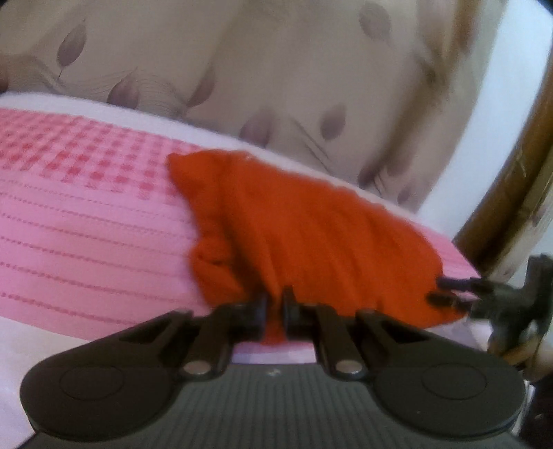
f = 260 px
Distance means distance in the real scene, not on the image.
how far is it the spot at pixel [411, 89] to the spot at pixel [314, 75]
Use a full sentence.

A string stretched from the spot at pixel [411, 89] to the spot at pixel [314, 75] would measure 9.2 in.

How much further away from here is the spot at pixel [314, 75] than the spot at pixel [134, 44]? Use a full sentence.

The spot at pixel [314, 75] sits deeper in the scene than the spot at pixel [134, 44], by 4.2 in.

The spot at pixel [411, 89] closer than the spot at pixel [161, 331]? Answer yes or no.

no

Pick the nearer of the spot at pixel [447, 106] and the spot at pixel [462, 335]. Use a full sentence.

Between the spot at pixel [447, 106] and the spot at pixel [462, 335], the one that comes first in depth is the spot at pixel [462, 335].

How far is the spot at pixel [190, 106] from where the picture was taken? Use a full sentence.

The estimated depth of the spot at pixel [190, 106] from the camera is 14.9 in.

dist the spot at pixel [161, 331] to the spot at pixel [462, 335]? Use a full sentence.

Between the spot at pixel [161, 331] and the spot at pixel [462, 335], the distance is 13.9 in.

